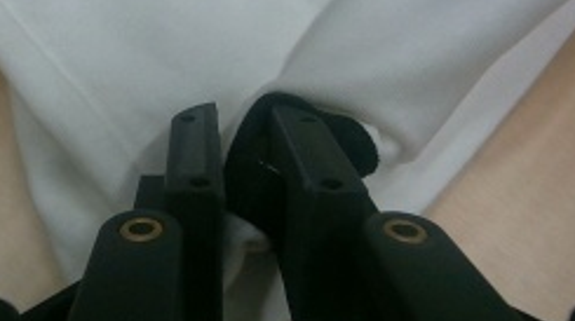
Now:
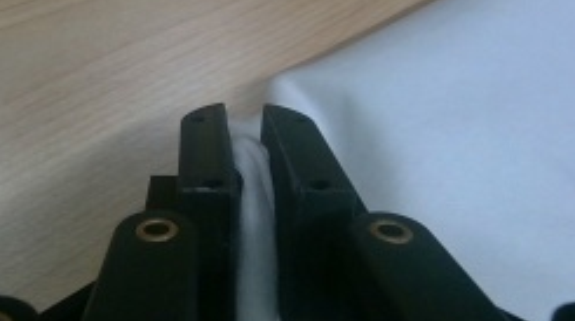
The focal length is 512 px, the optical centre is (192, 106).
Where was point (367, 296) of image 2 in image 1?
on the gripper
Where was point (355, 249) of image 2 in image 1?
on the gripper
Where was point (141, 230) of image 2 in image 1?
on the gripper
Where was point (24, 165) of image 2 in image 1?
out of view
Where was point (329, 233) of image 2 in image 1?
on the gripper
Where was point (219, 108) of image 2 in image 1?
on the gripper
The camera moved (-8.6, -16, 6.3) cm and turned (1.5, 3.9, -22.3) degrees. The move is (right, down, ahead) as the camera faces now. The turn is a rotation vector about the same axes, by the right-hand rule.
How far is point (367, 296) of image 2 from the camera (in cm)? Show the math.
In image 1: it moves with the camera, so can't triangulate
Estimated depth: about 6.1 cm
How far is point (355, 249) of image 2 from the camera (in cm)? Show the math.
In image 1: it moves with the camera, so can't triangulate
Estimated depth: about 6.6 cm
